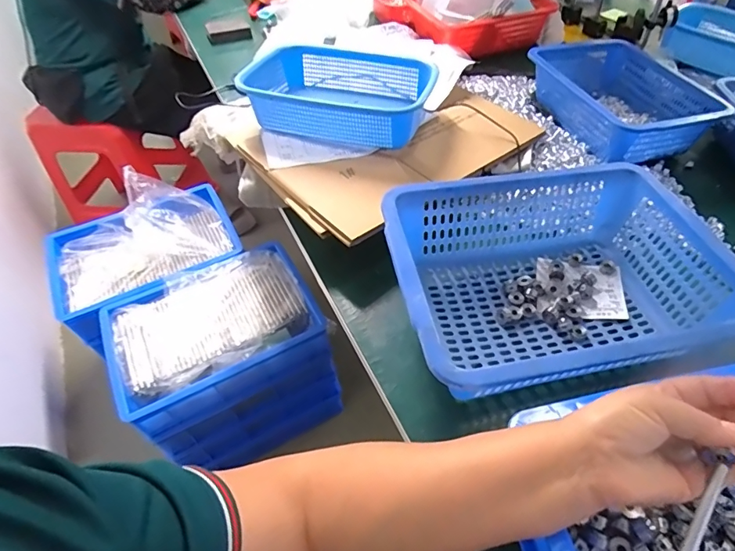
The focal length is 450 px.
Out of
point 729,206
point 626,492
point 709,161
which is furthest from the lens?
point 709,161

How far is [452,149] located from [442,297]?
0.25 metres

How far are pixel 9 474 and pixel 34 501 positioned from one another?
0.066 feet

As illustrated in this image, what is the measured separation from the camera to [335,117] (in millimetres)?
656

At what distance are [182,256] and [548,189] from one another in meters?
0.89

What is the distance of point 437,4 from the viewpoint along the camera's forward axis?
0.99m

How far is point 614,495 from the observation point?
0.913 ft

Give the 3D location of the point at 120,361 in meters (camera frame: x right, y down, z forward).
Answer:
(-0.497, 0.175, 0.978)

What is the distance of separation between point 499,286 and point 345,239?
8.29 inches

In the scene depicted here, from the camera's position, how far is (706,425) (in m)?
0.27

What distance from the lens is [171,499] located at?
250 millimetres

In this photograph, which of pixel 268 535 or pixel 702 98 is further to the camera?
pixel 702 98

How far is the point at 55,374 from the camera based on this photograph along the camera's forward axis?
1.56m

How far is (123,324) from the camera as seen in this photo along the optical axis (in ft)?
3.37

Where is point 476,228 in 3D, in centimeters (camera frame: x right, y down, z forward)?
(14.4, -6.1, 58.1)

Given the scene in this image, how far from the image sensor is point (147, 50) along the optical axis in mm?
1367

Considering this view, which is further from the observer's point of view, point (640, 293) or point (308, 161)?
point (308, 161)

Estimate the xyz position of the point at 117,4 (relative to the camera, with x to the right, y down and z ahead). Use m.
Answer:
(-0.620, -0.681, 1.206)

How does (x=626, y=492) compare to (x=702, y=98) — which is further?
(x=702, y=98)

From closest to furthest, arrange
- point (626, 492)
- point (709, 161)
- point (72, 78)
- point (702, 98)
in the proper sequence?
point (626, 492) < point (709, 161) < point (702, 98) < point (72, 78)

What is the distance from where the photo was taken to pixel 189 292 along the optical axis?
42.60 inches

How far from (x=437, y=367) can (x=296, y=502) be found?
145 mm

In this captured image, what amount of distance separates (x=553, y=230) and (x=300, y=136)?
0.40m
